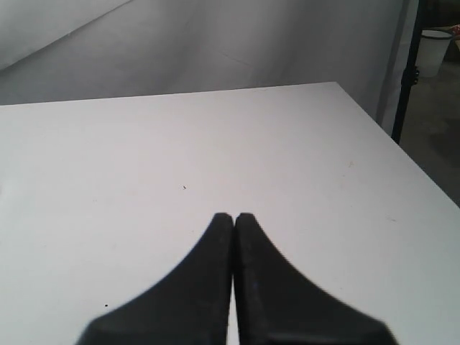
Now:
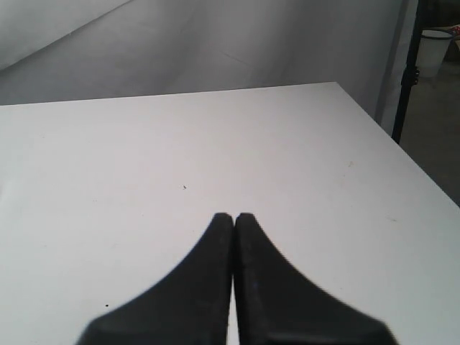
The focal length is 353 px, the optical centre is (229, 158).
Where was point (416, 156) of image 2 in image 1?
[416, 156]
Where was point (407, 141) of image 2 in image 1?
[406, 142]
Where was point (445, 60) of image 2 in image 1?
[445, 60]
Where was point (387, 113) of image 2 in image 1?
[388, 113]
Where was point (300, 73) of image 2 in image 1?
[300, 73]
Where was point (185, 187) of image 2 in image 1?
[184, 187]
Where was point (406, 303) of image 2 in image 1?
[406, 303]
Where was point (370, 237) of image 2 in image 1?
[370, 237]
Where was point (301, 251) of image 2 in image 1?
[301, 251]
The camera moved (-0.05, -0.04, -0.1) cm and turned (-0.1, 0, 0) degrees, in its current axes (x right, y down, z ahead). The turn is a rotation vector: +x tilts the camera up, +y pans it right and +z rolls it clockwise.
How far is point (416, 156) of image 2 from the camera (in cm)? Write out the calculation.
In image 1: (416, 156)
Lens distortion: small
With the camera's turn undone = (416, 156) rotated by (0.1, 0, 0) degrees = (416, 155)
Disparity in y = 155 − 156 = -1 px, too small to triangulate
Depth by eye ≈ 179.1 cm
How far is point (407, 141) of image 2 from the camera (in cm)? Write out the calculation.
In image 1: (406, 142)
Lens distortion: small
With the camera's turn undone = (406, 142) rotated by (0.1, 0, 0) degrees = (406, 141)
Disparity in x = 406 − 407 = -1 px, too small to triangulate
Depth by eye ≈ 190.3 cm
